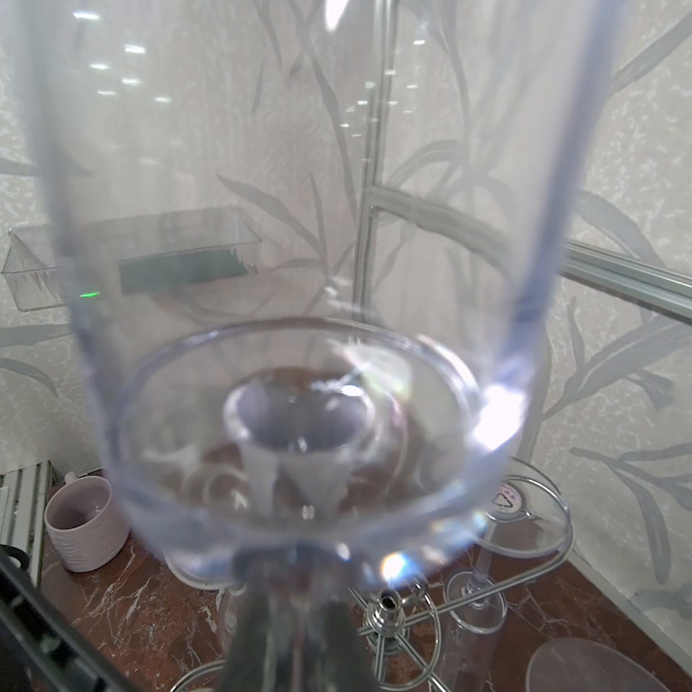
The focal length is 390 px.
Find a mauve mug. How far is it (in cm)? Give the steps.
Location: (87, 527)
Opposite edges: (65, 478), (103, 564)
Apparent size = sqrt((103 - 65)^2 + (564 - 478)^2) = 94 px
Physical size ≈ 13.3 cm
Depth = focal length * physical size / apparent size = 390 * 13.3 / 94 = 55.2 cm
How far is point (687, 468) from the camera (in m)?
0.451
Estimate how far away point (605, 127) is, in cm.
45.0
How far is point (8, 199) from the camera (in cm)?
55.1
